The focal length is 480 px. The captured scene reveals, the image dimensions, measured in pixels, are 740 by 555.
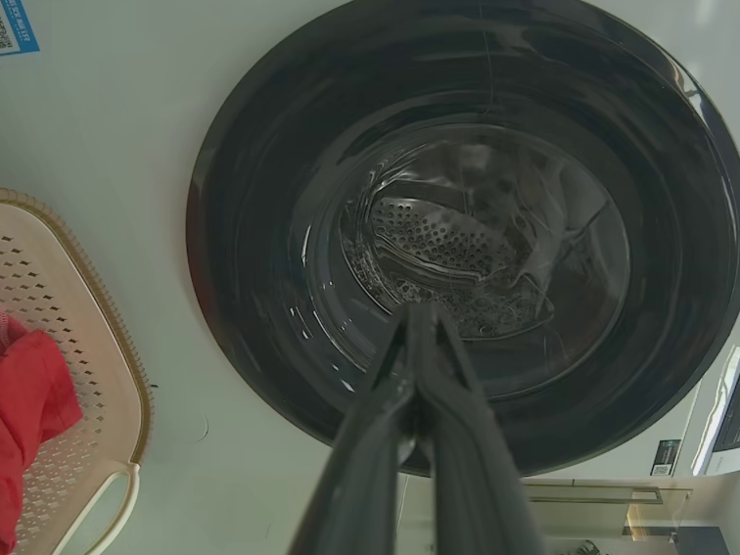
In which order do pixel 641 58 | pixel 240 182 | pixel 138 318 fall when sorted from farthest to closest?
pixel 138 318, pixel 240 182, pixel 641 58

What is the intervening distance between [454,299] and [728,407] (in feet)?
1.158

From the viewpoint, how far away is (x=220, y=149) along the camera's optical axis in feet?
1.293

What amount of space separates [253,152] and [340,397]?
0.904ft

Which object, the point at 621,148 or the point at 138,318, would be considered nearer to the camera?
the point at 621,148

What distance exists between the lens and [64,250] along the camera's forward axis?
438 mm

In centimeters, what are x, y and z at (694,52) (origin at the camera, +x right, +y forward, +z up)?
(23.2, 32.4, 16.2)

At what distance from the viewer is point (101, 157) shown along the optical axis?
444 mm

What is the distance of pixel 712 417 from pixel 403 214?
0.428 meters

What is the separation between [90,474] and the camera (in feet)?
1.607

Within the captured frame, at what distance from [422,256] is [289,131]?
18.2 cm

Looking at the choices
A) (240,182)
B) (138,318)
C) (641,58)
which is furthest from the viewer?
(138,318)

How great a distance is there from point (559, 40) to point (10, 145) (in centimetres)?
47.5

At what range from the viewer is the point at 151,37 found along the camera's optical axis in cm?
39.2

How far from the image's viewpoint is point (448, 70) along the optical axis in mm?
344

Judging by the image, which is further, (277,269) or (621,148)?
(277,269)

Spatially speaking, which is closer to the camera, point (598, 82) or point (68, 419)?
point (598, 82)

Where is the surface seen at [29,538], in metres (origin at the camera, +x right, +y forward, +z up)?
(-0.309, 0.435, -0.238)

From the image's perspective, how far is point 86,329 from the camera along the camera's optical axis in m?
0.463

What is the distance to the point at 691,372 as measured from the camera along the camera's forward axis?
1.382 ft

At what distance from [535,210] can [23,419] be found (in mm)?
484

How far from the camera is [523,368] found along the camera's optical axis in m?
0.498

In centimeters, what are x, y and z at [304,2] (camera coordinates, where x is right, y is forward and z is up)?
(-4.7, 36.3, 20.2)
